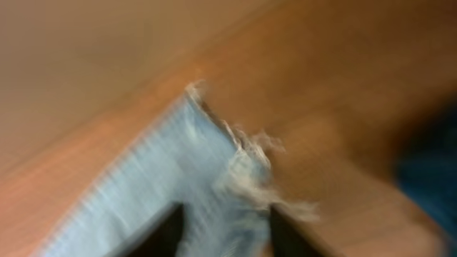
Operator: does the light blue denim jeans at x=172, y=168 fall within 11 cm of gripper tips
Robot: no
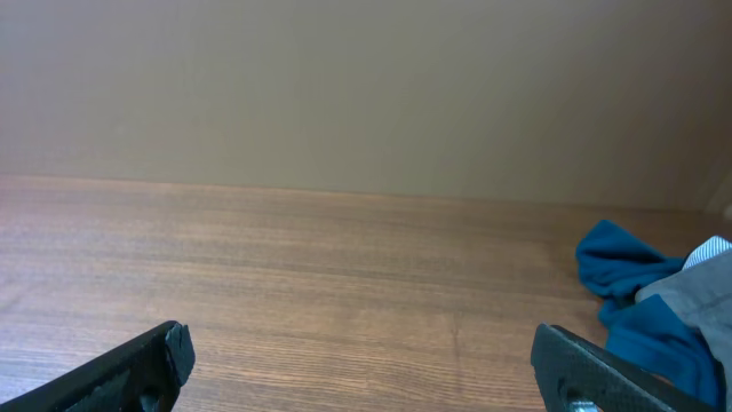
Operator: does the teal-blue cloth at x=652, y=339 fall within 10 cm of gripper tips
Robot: no
